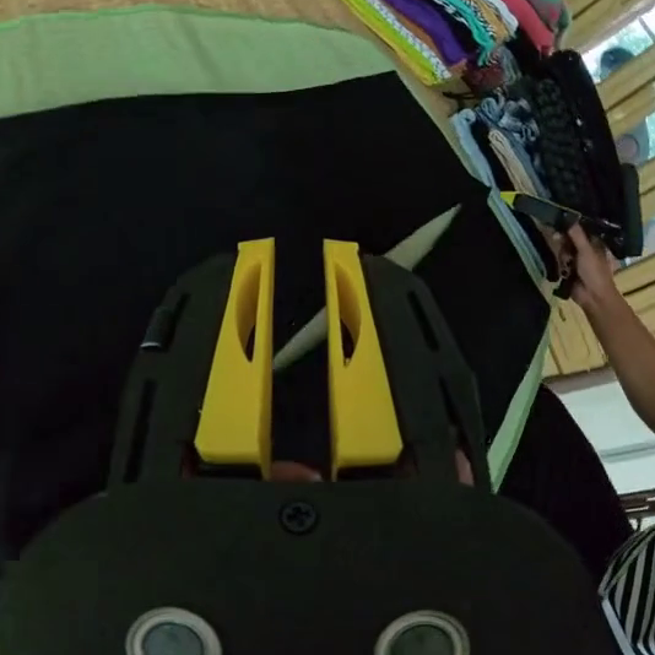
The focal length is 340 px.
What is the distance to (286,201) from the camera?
0.295 meters

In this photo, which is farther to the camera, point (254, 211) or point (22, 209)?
point (254, 211)

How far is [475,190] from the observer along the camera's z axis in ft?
1.808

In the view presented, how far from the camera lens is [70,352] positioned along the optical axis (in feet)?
0.571

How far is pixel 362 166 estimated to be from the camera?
37.4 cm

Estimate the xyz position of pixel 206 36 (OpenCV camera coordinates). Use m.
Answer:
(-0.137, -0.327, 0.282)

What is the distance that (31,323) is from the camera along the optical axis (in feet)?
0.527

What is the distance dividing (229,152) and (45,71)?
0.191 metres

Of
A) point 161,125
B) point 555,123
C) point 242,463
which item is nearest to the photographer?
point 242,463

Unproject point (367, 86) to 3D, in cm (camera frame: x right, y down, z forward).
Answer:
(6.7, -36.0, 43.5)

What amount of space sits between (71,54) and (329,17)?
478mm

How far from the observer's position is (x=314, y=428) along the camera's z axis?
0.250 m

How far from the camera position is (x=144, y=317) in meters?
0.205

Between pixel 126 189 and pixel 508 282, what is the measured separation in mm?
550

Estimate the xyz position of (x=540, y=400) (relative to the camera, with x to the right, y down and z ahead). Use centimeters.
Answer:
(33.3, 12.6, 48.8)

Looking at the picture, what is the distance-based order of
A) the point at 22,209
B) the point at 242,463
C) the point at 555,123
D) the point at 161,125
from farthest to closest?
1. the point at 555,123
2. the point at 161,125
3. the point at 22,209
4. the point at 242,463

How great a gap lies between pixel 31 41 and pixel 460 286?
55.9cm

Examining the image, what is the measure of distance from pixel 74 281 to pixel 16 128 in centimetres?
13.5

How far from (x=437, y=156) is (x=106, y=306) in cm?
51.8

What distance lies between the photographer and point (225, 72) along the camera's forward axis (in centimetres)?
28.7

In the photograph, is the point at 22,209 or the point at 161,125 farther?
the point at 161,125

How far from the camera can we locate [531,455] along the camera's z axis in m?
0.434

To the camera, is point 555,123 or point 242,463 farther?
point 555,123
